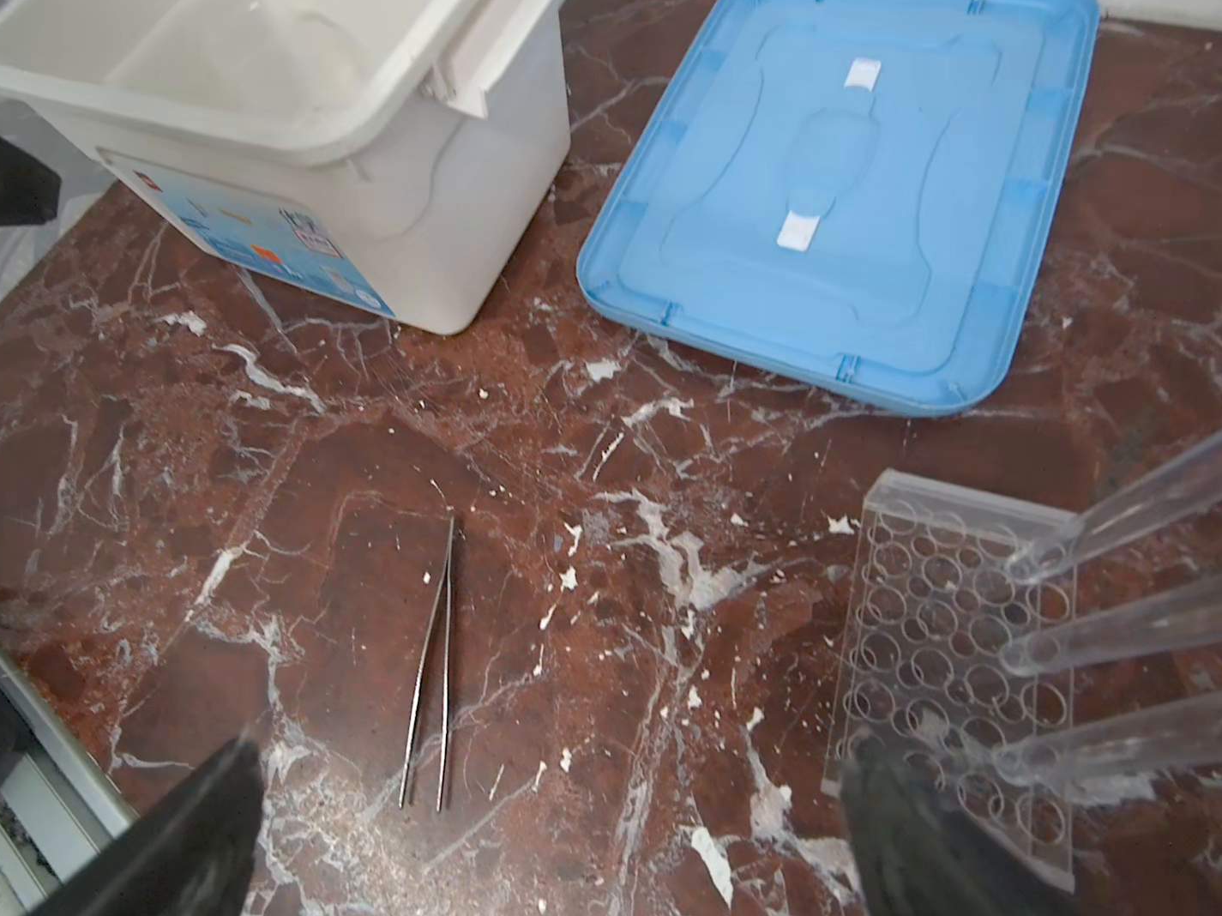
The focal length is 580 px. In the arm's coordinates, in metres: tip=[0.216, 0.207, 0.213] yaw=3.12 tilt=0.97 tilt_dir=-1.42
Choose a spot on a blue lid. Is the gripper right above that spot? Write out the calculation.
Blue lid: at (839, 182)
Going straight down, the gripper lands at: (640, 758)
Error right in the picture ≈ 0.154 m
Error up in the picture ≈ 0.310 m
Picture right, in the arm's axes = (cos(yaw), sin(yaw)) = (cos(3.12), sin(3.12)) = (-1.000, 0.022)
Picture up, in the arm's axes = (-sin(yaw), cos(yaw)) = (-0.022, -1.000)
Move = error right × picture right + error up × picture up = 0.154 × (-1.000, 0.022) + 0.310 × (-0.022, -1.000) = (-0.161, -0.307) m
Target = tip + move = (0.216, 0.207) + (-0.161, -0.307) = (0.055, -0.100) m
Distance to move = √((-0.161)² + (-0.307)²) = 0.347 m
Lined up (within 0.02 m)? 0.347 ≥ 0.02, so no
